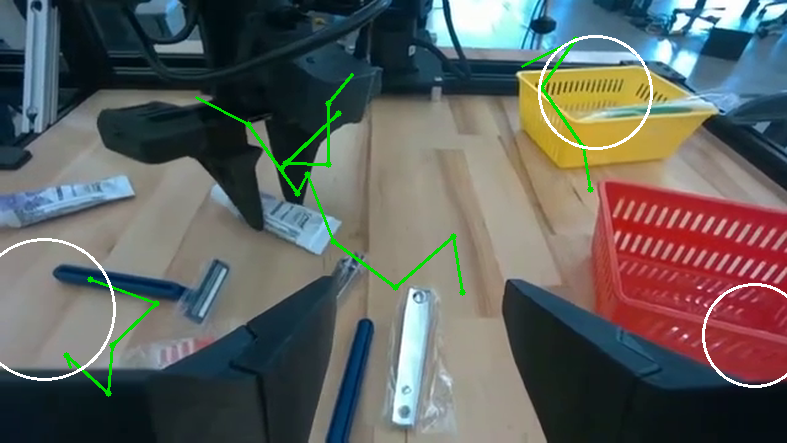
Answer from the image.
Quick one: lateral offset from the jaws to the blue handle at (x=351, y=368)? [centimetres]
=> From here, 3.2cm to the left.
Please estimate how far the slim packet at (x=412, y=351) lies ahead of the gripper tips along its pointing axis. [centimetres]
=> 8.7cm more.
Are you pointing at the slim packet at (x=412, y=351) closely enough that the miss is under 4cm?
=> no
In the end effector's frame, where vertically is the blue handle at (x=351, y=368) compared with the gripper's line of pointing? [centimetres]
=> You need 9.2cm down.
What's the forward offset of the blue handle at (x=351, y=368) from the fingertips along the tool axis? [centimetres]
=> The blue handle at (x=351, y=368): 7.6cm.
